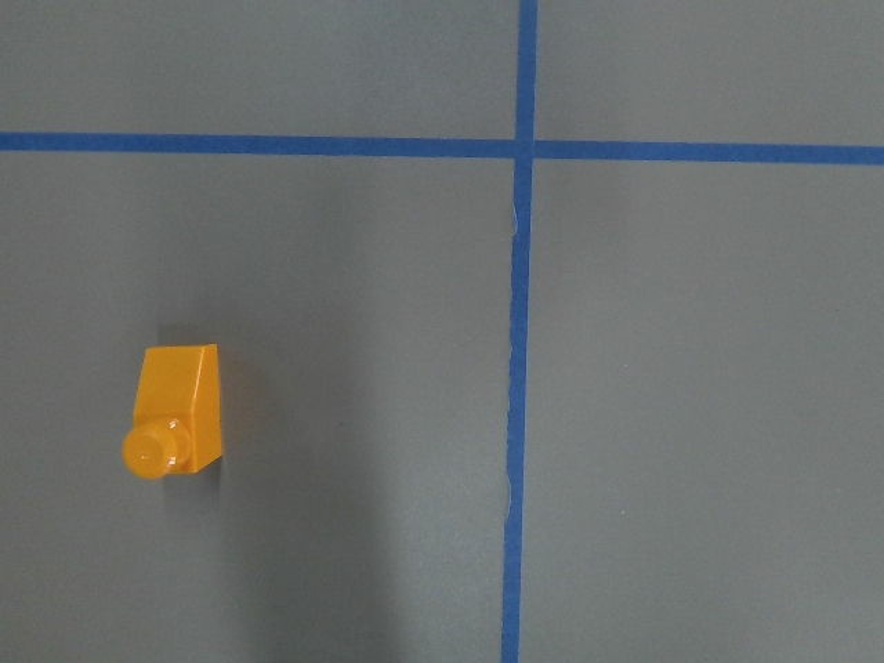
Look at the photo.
the orange block near [173, 438] - width: 42 millimetres
the orange block near [173, 438] camera distance: 305 millimetres
